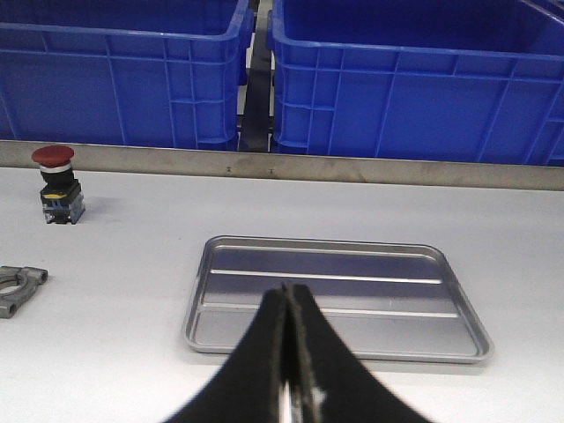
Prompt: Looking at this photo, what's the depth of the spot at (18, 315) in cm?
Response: approximately 34.3 cm

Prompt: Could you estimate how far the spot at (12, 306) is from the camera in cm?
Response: approximately 34.2 cm

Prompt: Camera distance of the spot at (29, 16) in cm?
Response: approximately 70.8 cm

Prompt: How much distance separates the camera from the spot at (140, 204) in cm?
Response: approximately 49.8 cm

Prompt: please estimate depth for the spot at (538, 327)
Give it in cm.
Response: approximately 35.9 cm

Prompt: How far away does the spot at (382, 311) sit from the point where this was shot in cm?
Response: approximately 36.0 cm

